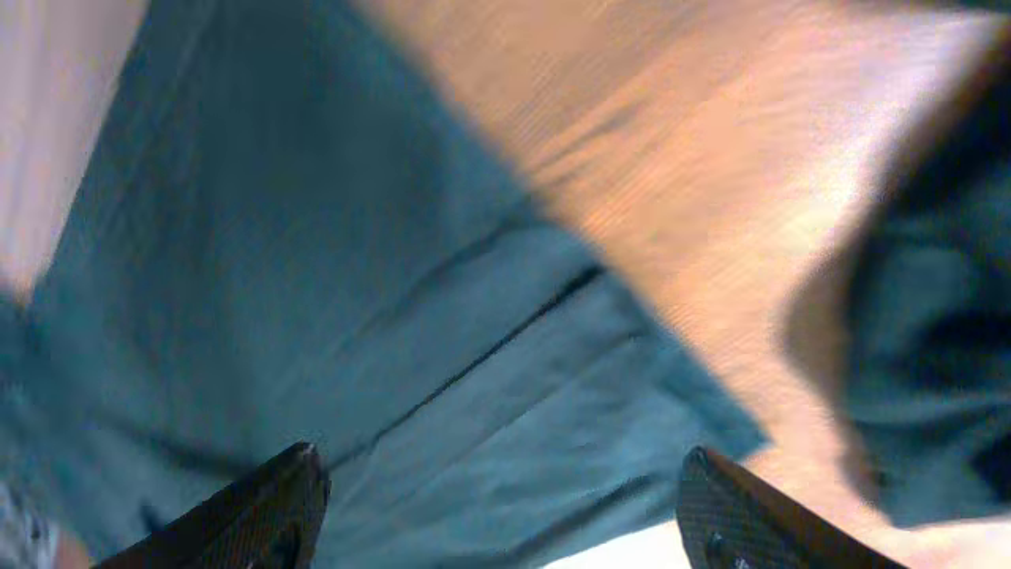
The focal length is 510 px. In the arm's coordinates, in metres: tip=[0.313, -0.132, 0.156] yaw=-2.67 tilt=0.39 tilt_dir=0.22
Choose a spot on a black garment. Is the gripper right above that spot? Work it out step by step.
Black garment: pixel (932, 364)
Spot straight below the gripper: (632, 250)
Error right in the image ≈ 0.116 m
Error up in the image ≈ -0.026 m
Image right, in the arm's axes = (cos(yaw), sin(yaw)) = (cos(-2.67), sin(-2.67)) = (-0.891, -0.454)
Image up, in the arm's axes = (-sin(yaw), cos(yaw)) = (0.454, -0.891)
Move = error right · image right + error up · image up = 0.116 · (-0.891, -0.454) + (-0.026) · (0.454, -0.891) = (-0.115, -0.029) m
Goal = tip + move = (0.313, -0.132) + (-0.115, -0.029) = (0.198, -0.161) m
Distance to move = √((-0.115)² + (-0.029)²) = 0.119 m
Lined up (within 0.02 m)? 0.119 ≥ 0.02, so no
